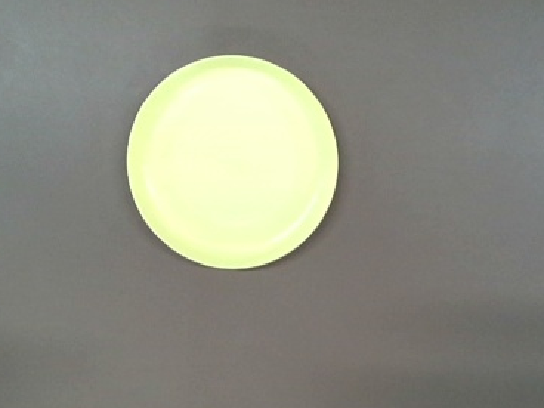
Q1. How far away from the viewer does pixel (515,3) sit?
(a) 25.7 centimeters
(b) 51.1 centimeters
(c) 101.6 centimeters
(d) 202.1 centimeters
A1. b

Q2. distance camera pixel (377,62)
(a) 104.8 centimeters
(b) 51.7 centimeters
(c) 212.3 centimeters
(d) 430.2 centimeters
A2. b

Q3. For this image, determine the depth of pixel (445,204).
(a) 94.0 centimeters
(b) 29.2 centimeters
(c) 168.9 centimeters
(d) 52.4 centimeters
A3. d

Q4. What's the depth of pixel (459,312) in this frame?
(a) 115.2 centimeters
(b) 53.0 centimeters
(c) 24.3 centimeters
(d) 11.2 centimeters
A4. b

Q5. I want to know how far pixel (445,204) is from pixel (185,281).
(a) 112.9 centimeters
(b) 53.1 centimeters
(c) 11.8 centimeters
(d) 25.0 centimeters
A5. d

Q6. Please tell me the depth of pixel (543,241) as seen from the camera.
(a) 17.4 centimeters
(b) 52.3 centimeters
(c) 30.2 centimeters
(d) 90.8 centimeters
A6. b

